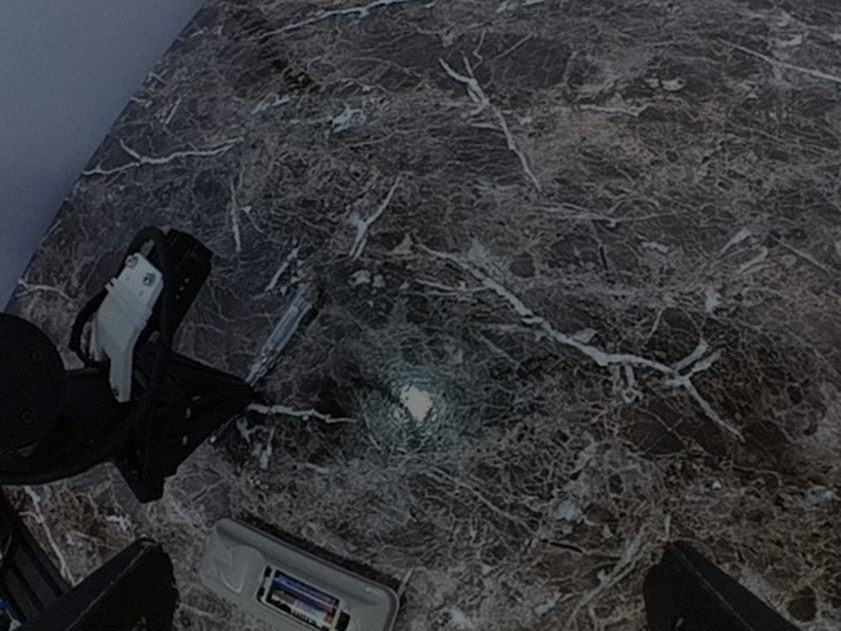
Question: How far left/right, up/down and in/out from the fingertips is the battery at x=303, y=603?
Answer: 6.1 cm to the left, 19.2 cm down, 11.9 cm forward

